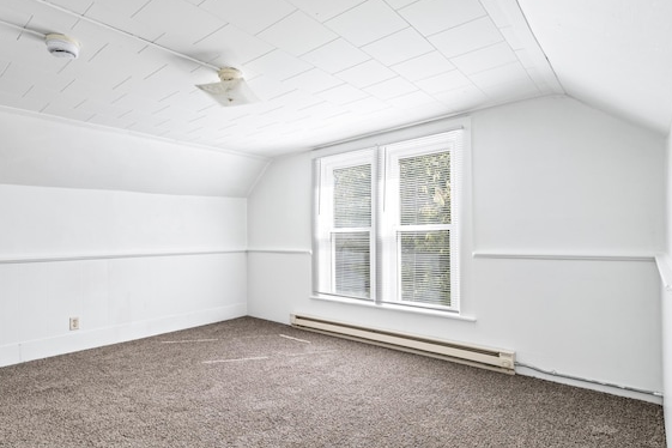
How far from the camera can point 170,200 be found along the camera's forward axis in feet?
15.6

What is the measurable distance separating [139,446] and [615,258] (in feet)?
10.7

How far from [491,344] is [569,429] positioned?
3.38 ft

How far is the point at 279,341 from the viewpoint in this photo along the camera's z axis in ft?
13.7

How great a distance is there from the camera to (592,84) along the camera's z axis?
7.92ft

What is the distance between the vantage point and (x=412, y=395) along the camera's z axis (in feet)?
9.13

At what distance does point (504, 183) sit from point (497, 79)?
893 millimetres

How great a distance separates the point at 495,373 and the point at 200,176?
3.78m

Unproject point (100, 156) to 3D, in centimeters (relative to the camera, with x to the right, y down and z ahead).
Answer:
(-232, -66, 377)

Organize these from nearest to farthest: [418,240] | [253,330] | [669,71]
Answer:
1. [669,71]
2. [418,240]
3. [253,330]

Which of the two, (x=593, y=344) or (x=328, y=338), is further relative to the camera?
(x=328, y=338)

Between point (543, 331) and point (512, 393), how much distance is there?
0.58 meters

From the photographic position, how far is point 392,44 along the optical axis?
2.24m

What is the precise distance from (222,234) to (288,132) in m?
2.03

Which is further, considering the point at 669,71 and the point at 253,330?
the point at 253,330

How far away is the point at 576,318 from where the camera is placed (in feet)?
9.61

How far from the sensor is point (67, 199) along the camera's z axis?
390cm

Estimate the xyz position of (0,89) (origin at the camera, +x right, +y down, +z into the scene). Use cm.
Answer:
(-232, -93, 264)

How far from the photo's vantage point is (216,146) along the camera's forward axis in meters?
4.45

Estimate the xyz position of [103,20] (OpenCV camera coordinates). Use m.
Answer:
(-1.13, -0.99, 1.88)

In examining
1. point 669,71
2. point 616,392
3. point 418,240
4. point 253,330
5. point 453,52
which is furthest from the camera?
point 253,330

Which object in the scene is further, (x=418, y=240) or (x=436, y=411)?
(x=418, y=240)

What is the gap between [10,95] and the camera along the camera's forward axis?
2.74 meters
